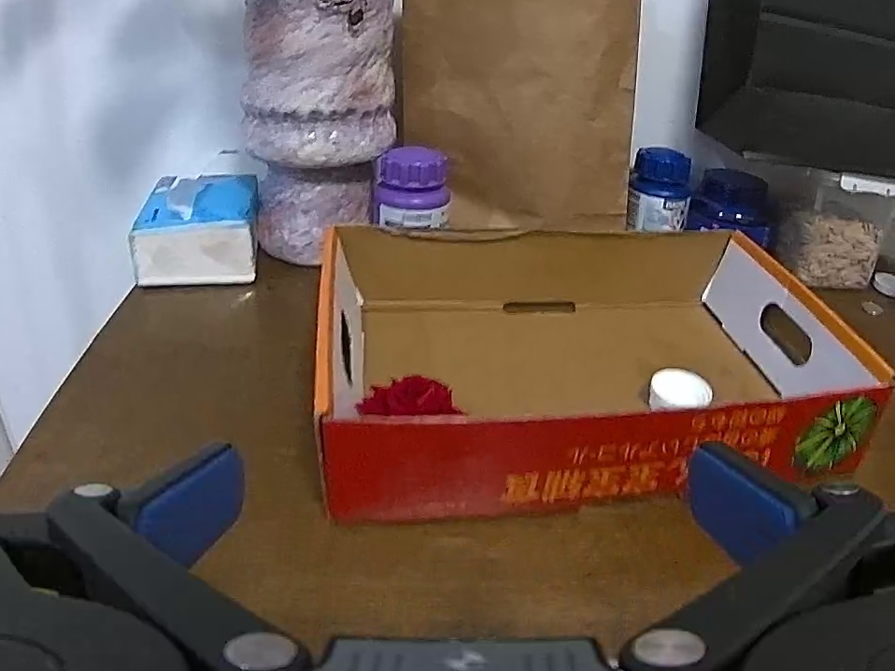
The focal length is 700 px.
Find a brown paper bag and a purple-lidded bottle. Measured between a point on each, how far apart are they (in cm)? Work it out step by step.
Brown paper bag: at (520, 59), depth ≈ 55.9 cm
Purple-lidded bottle: at (412, 198), depth ≈ 55.2 cm
Offset across the image ≈ 14.7 cm
Depth offset = 55.9 − 55.2 = 0.7 cm
Distance = √(offset across the image² + depth offset²) = √(14.7² + 0.7²) = 14.7 cm
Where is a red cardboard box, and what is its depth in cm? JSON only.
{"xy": [546, 333], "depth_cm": 51.5}
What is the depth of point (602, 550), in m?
0.328
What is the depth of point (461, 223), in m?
0.622
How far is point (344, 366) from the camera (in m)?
0.388
